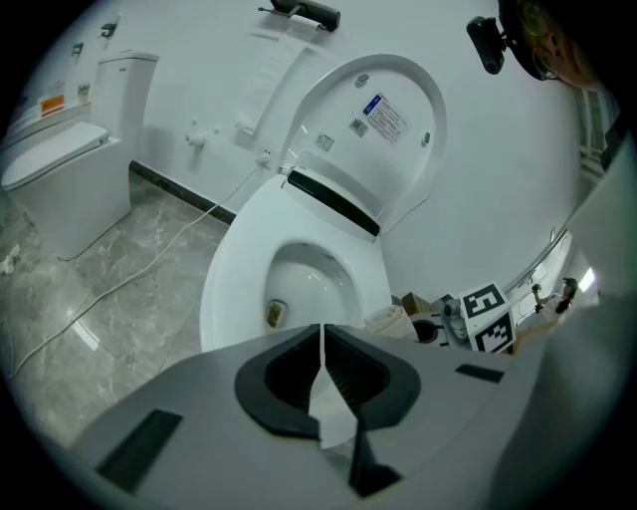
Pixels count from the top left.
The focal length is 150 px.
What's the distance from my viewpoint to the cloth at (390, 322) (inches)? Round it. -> 8 in
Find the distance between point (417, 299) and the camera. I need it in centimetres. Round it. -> 106 cm
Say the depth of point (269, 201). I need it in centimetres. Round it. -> 31 cm
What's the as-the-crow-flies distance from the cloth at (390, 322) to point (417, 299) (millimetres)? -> 1147 mm
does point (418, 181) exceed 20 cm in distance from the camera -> Yes
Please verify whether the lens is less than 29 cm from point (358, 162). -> No
